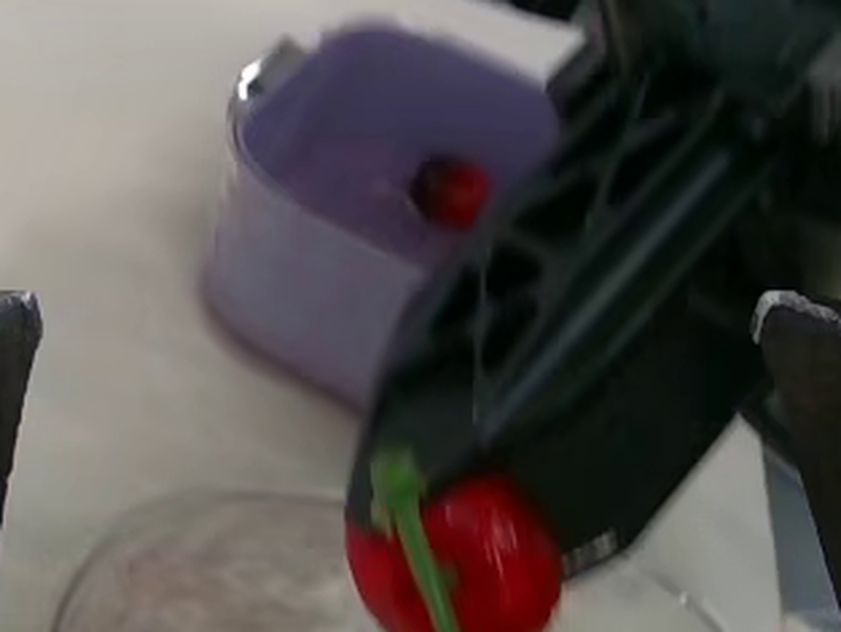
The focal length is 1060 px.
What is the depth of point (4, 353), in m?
0.089
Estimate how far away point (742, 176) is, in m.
0.121
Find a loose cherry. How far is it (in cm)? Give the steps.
Pixel: (450, 189)
Opposite edges: (431, 221), (466, 161)
Apparent size = sqrt((466 - 431)^2 + (221 - 161)^2) = 69 px
Physical size: about 2.8 cm
Distance = focal length * physical size / apparent size = 1060 * 2.8 / 69 = 43.0 cm
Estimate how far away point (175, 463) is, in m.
0.315
